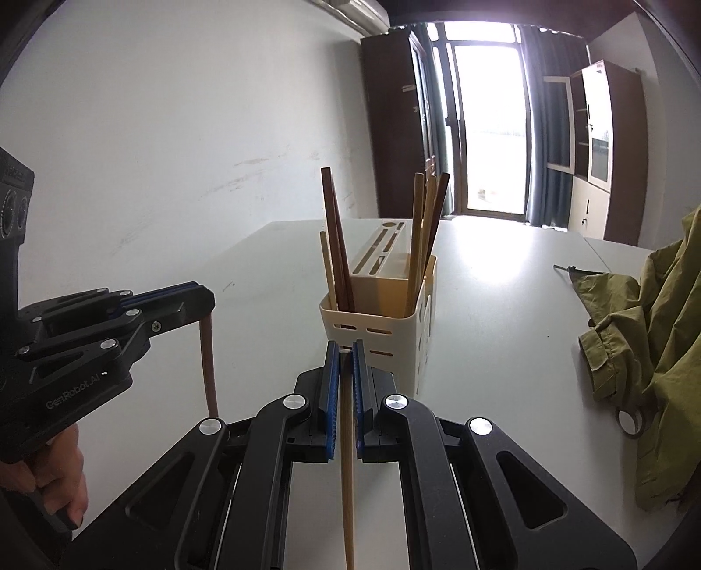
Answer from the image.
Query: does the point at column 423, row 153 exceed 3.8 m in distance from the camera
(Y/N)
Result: N
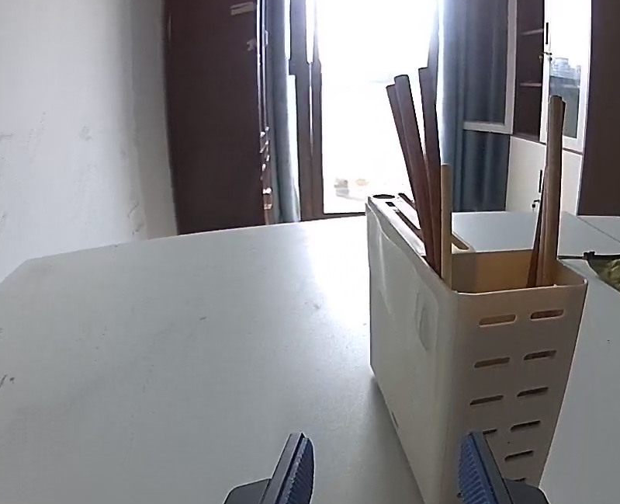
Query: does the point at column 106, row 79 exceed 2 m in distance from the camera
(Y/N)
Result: N
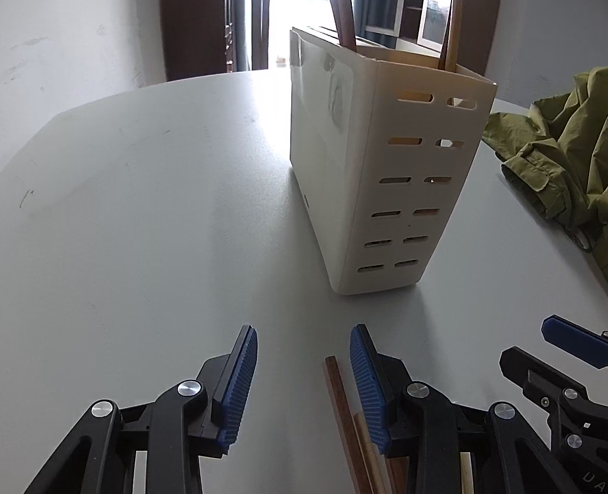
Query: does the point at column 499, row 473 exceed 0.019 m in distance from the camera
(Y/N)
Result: Y
